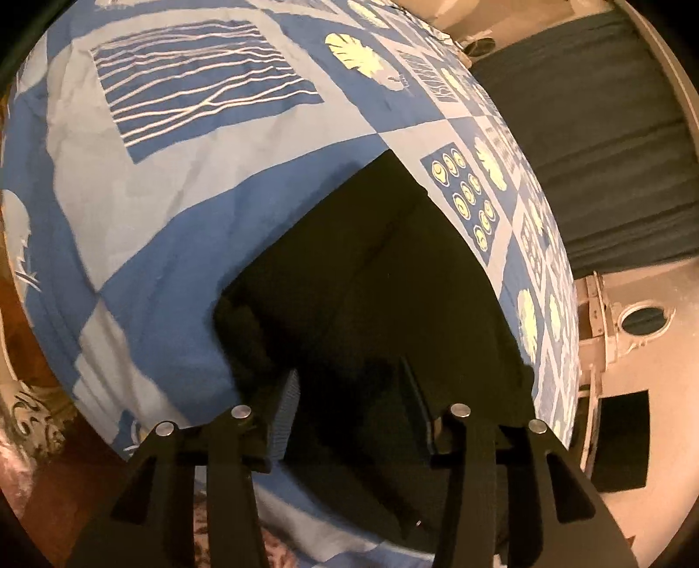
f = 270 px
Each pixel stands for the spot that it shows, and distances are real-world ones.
How long would a straight line from the spot at pixel <578, 326> to the spot at pixel <427, 326> be? A rough figure will do. Reply in plain English.
Between the spot at pixel <578, 326> and the spot at pixel <427, 326>, the distance is 161 cm.

How long would a straight line from the spot at pixel <169, 386> to the spot at pixel <563, 262> be? A rough figure will do. Reply in plain English.
Between the spot at pixel <169, 386> and the spot at pixel <563, 262>, the distance is 146 cm.

How long would a straight line from the spot at pixel <406, 379> to the spot at pixel <529, 220> be? A rough figure will do. Reply in plain English.
Between the spot at pixel <406, 379> and the spot at pixel <529, 220>, the distance is 68 cm.

The spot at pixel <529, 220> and the spot at pixel <337, 473>: which of them is farther from the lens? Reply in plain English.
Of the pair the spot at pixel <529, 220> and the spot at pixel <337, 473>, the one farther out is the spot at pixel <529, 220>.

Of the spot at pixel <578, 326> and the spot at pixel <169, 386>, which is a longer way from the camera? Reply in plain English.
Given the spot at pixel <578, 326> and the spot at pixel <169, 386>, the farther one from the lens is the spot at pixel <578, 326>.

Which is at a greater distance from the camera, the spot at pixel <563, 262> or the spot at pixel <427, 326>? Reply in plain English.
Between the spot at pixel <563, 262> and the spot at pixel <427, 326>, the one lying at greater depth is the spot at pixel <563, 262>.

What's the camera's distance to the spot at pixel <406, 379>? A rough figure will do. Reply in plain English.
Looking through the camera, the spot at pixel <406, 379> is about 10 cm away.

